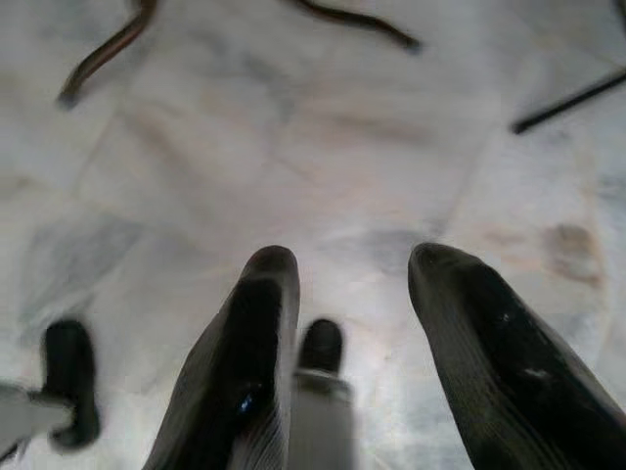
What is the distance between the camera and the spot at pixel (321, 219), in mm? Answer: 672 mm from the camera.
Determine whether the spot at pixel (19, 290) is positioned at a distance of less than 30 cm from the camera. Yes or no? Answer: no
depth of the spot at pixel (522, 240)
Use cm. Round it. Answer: I'd estimate 67 cm.
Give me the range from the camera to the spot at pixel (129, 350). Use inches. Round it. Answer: Maybe 25 in.
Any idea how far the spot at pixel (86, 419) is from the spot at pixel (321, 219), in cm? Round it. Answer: Around 46 cm.
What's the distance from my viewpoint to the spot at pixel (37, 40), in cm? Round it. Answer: Estimated at 83 cm.
